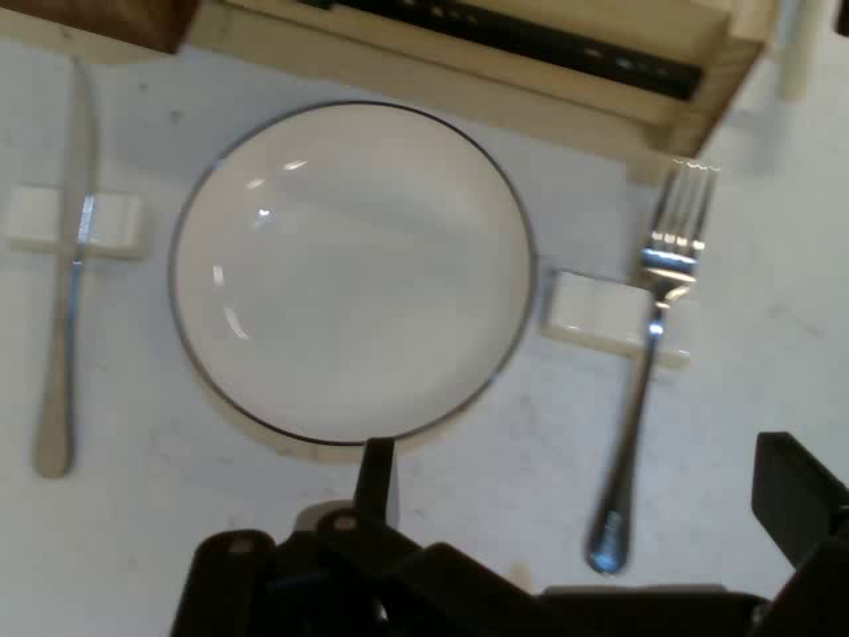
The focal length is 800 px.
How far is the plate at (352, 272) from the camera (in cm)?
40.6
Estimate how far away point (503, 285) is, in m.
0.42
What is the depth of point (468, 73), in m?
0.47
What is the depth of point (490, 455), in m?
0.40
